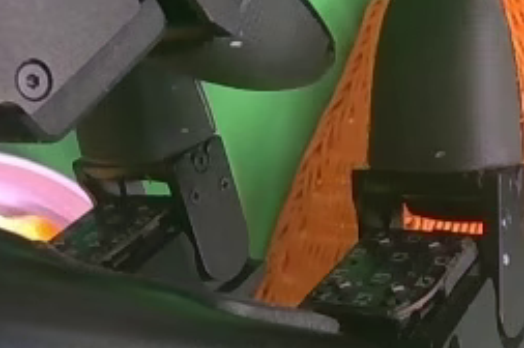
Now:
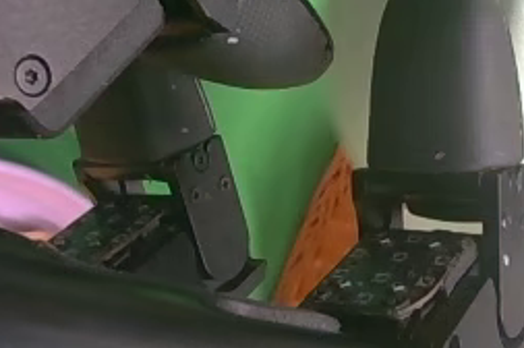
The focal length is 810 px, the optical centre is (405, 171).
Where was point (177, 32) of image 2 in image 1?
on the gripper
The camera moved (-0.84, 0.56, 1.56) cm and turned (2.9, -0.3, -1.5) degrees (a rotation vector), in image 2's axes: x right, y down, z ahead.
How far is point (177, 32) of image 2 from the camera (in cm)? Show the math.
In image 1: it moves with the camera, so can't triangulate
Depth by eye ≈ 13.9 cm
